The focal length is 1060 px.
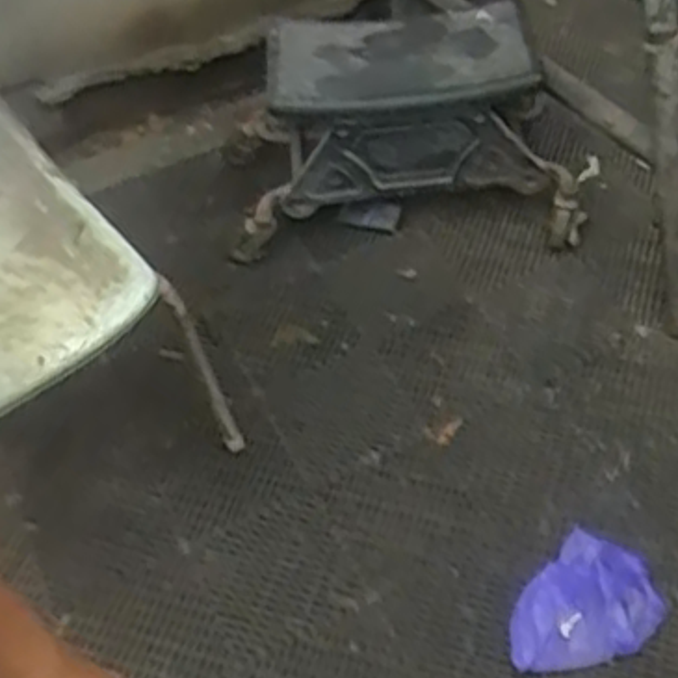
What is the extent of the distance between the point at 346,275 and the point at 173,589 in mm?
603

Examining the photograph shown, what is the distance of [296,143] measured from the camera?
192.6 cm

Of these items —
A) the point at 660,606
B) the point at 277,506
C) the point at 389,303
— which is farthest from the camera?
the point at 389,303

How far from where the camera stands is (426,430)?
5.377ft

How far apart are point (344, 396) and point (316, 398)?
0.146 feet

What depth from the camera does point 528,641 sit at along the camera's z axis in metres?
1.390

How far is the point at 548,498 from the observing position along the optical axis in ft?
5.031

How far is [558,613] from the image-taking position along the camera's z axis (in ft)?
4.650

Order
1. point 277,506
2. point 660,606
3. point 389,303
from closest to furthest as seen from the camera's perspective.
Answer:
point 660,606, point 277,506, point 389,303

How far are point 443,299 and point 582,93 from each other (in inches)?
16.02

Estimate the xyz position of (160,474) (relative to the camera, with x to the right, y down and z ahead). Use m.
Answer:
(-0.273, 0.207, 1.648)

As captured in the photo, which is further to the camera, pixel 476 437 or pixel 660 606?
pixel 476 437

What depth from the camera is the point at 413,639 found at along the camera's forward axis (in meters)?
1.433

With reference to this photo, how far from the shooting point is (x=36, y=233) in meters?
1.436

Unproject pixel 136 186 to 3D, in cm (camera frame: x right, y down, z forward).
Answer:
(-38.2, -28.8, 199.5)

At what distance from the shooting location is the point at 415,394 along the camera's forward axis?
167.8cm

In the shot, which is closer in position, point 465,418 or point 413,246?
point 465,418

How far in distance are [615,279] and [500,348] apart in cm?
22.9

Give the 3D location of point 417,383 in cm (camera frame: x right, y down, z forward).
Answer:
(12.4, 7.0, 169.1)

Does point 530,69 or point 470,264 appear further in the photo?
point 470,264

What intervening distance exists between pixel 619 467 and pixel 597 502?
3.00 inches

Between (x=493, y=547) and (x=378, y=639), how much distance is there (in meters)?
0.208

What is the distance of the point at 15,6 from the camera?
2063 mm
